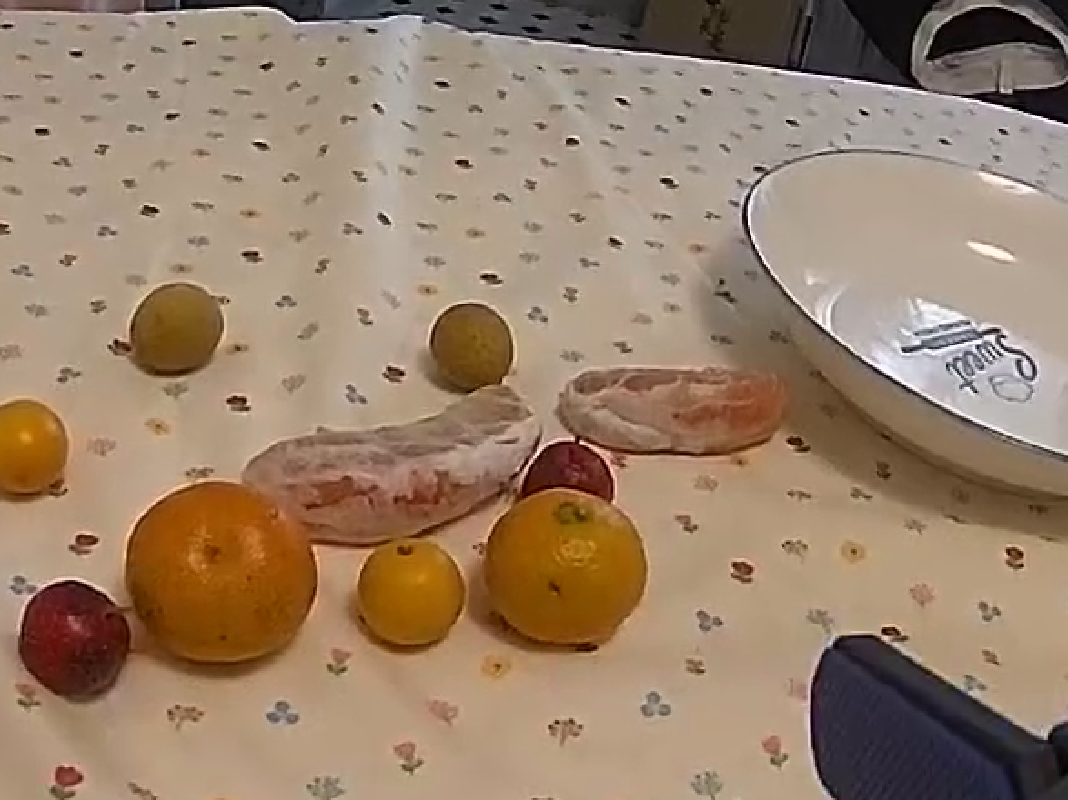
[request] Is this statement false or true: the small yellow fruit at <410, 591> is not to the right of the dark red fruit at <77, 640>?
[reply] False
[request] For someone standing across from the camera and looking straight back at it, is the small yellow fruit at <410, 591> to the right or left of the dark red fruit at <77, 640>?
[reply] Left
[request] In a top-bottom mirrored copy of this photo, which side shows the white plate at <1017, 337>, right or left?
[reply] Right
